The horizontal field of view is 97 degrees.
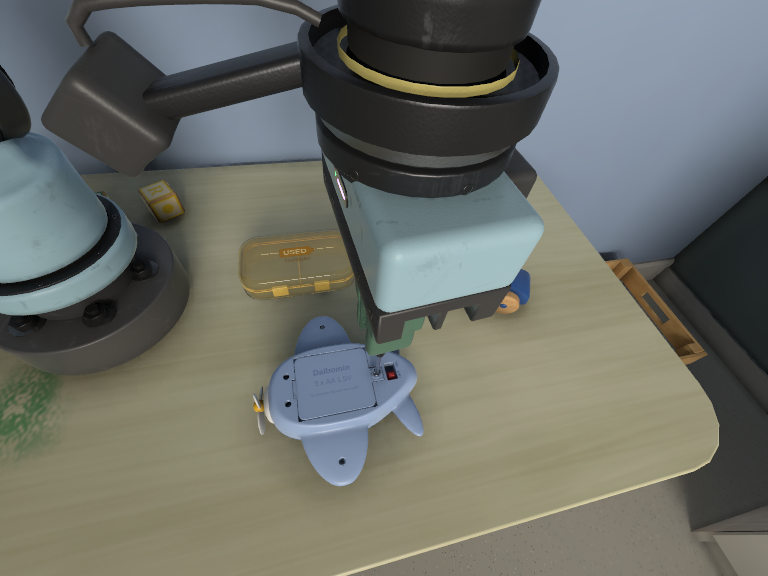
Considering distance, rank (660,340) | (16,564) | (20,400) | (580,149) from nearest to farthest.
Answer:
(16,564)
(20,400)
(660,340)
(580,149)

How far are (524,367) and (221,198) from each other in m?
0.440

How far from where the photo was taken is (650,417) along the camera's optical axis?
1.104 ft

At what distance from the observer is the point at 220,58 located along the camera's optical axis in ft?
1.371

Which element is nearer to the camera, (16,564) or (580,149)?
(16,564)

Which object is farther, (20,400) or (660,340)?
(660,340)

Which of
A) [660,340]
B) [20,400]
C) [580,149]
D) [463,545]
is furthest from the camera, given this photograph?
[463,545]

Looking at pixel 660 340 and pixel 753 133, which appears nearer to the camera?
pixel 660 340

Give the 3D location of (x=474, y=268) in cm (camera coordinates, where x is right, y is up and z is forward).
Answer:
(2.6, 0.6, 9.9)

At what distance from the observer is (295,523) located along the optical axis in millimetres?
263

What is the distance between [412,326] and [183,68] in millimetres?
454

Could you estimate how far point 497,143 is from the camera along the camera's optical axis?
0.270ft

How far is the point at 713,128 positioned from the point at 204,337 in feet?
3.288

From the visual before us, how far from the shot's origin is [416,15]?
0.224 feet

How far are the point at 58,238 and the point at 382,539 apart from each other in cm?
32.8

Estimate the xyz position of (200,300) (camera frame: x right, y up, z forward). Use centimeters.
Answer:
(-20.0, -1.4, 37.3)

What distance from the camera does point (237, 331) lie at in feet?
1.163

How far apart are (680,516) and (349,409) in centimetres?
96.7

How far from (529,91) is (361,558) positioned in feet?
1.007

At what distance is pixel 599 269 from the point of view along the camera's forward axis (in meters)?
0.450

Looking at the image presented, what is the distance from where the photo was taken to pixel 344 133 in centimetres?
8.9

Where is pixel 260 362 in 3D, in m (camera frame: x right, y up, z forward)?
(-0.122, -0.074, 0.337)

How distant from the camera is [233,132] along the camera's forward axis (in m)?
0.492
